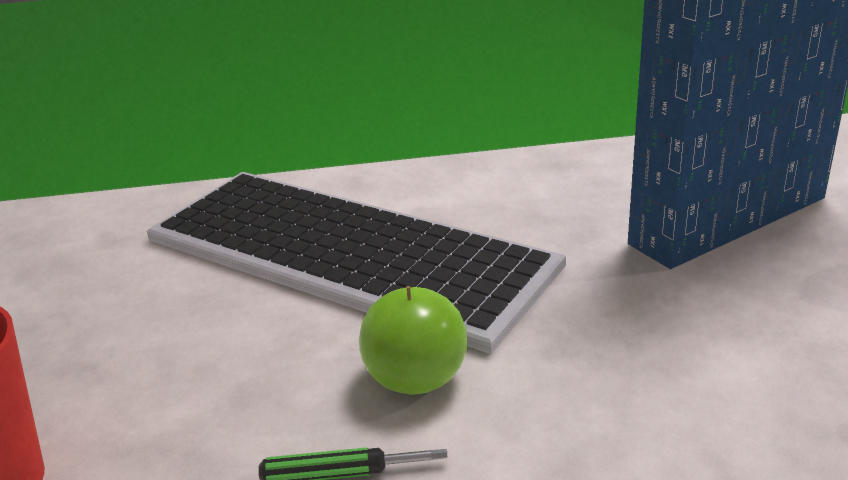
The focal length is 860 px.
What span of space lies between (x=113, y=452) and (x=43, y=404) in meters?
0.08

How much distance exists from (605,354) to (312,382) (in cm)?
21.0

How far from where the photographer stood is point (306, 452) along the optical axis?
1.811ft

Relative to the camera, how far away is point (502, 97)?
3.25 m

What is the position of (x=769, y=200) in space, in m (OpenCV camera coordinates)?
(0.296, -0.034, 0.736)

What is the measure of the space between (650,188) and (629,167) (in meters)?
0.17

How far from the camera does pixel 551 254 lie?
70.7 cm

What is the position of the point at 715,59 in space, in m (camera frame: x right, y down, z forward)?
(0.211, -0.131, 0.622)

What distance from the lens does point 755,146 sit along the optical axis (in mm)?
692

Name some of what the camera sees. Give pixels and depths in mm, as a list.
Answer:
- keyboard [361, 252]: 723 mm

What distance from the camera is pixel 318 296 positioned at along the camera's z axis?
69.7 cm

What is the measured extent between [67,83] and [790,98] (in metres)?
3.56

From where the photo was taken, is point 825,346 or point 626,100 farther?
point 626,100

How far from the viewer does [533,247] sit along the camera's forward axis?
0.72m

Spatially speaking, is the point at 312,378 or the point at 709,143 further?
the point at 709,143

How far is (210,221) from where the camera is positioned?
0.79 m

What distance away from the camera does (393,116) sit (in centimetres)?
315.8

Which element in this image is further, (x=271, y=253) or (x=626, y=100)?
(x=626, y=100)
